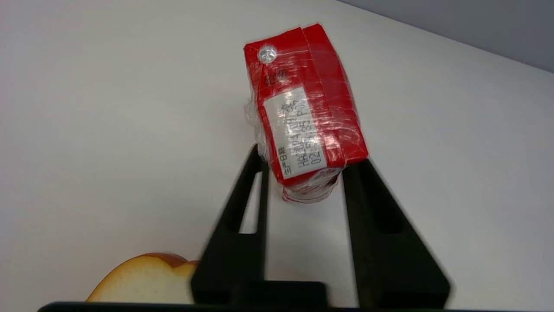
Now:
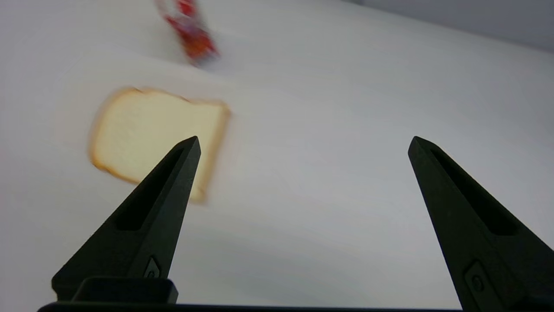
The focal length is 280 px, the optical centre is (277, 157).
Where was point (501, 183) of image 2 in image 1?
out of view
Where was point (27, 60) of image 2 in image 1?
out of view
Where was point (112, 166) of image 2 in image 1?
out of view
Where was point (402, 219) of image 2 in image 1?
out of view
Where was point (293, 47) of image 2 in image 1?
[486, 147]
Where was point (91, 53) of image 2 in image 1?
[103, 118]
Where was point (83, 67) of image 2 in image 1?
[84, 146]
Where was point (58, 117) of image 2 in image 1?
[19, 249]
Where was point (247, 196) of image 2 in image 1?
out of view
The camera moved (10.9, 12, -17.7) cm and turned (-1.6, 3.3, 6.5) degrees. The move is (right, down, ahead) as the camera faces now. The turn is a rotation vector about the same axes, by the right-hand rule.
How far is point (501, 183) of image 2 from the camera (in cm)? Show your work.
Same point in image 1: out of view, so can't triangulate
Estimated depth ≈ 34.0 cm
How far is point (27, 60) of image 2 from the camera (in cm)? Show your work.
Same point in image 1: out of view, so can't triangulate
Estimated depth ≈ 35.9 cm
